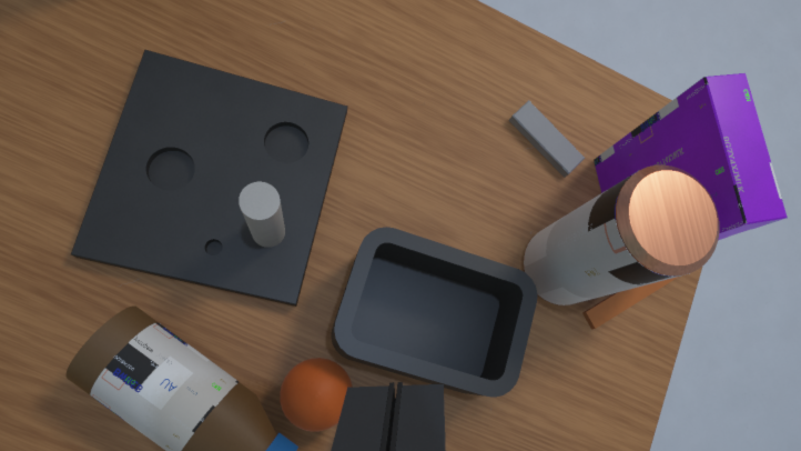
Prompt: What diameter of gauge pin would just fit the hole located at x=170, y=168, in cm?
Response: 2.7

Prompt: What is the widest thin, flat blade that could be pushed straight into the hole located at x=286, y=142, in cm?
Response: 2.7

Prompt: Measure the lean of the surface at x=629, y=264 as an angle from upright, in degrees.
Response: 0

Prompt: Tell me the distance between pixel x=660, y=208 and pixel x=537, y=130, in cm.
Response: 15.3

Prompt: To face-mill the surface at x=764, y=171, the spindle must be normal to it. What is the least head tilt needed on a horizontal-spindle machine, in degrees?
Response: 90

